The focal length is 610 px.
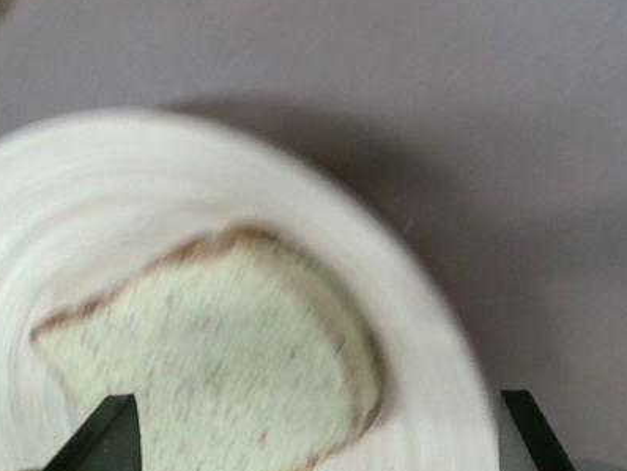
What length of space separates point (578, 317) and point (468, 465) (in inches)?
2.89

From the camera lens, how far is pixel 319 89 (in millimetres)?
255

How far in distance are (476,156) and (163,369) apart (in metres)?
0.16

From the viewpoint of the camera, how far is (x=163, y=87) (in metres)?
0.28

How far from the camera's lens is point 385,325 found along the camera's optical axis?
236 mm

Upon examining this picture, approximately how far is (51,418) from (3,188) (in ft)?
0.40

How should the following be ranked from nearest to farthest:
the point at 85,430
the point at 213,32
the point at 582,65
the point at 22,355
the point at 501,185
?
1. the point at 85,430
2. the point at 582,65
3. the point at 501,185
4. the point at 213,32
5. the point at 22,355

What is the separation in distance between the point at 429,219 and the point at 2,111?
0.22m

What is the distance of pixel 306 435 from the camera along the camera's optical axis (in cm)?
25.5

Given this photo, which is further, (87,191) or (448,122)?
(87,191)

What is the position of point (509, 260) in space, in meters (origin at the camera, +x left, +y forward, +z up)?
(-0.081, 0.248, -0.010)

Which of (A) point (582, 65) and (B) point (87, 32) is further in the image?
(B) point (87, 32)

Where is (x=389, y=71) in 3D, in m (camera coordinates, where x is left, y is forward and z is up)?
(-0.031, 0.243, 0.067)

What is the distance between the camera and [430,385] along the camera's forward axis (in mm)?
235

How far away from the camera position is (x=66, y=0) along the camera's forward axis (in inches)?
11.10

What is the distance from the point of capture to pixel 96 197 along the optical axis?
0.27m

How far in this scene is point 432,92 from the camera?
0.24 metres
